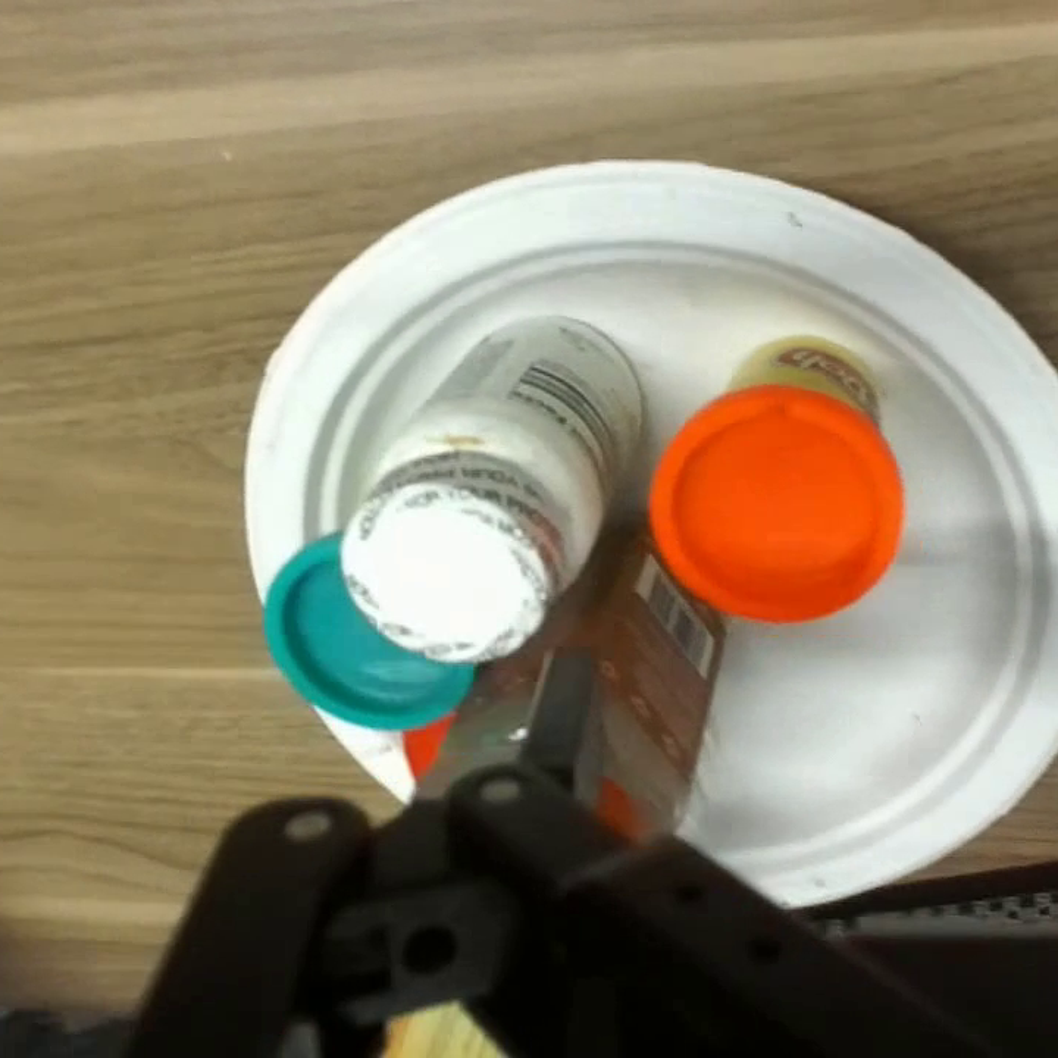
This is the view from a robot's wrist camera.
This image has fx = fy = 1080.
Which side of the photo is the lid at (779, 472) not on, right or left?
Left
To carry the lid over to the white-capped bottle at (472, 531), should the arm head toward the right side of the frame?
No
